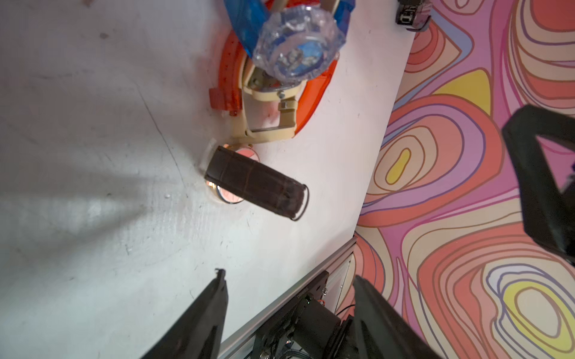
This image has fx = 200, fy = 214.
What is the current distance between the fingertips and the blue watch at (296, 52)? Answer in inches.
4.1 in
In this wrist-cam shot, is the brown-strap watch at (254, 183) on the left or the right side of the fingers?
Left
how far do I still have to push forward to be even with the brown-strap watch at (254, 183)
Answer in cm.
2.3 cm
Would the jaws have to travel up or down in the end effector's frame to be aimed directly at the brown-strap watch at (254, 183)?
Up
